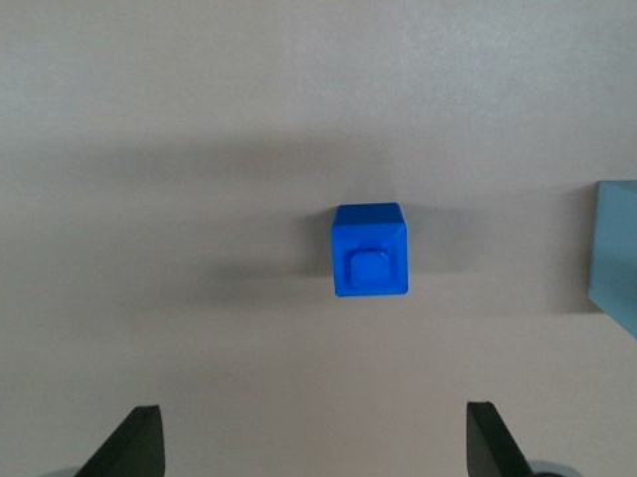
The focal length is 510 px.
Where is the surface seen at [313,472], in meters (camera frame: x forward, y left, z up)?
(0.432, 0.004, -0.195)

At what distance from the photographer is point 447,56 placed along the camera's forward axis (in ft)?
1.118

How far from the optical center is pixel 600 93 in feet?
1.103

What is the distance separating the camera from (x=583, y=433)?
0.402 m

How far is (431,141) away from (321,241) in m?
0.108

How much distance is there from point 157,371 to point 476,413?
34.1cm

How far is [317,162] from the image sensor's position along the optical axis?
0.368 metres

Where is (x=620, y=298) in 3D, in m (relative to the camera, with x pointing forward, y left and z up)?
(0.326, -0.199, -0.040)

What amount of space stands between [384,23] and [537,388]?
299 millimetres

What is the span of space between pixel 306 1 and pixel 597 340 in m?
0.328

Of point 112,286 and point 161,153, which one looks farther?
point 112,286

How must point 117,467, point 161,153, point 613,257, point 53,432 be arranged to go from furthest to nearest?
1. point 53,432
2. point 161,153
3. point 613,257
4. point 117,467

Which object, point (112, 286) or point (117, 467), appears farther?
point (112, 286)

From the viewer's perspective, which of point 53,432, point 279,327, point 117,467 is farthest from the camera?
point 53,432

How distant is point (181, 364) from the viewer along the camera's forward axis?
41.8cm

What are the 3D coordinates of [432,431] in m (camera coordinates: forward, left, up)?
(0.413, -0.093, -0.156)

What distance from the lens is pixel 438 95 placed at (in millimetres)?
348

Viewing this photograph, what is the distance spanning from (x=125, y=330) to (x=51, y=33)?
223 mm

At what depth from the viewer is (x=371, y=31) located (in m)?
0.341

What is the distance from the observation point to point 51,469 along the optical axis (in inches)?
17.81

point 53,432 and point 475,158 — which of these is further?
point 53,432

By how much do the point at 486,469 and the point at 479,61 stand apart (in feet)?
0.955

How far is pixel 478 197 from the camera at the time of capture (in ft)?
1.189
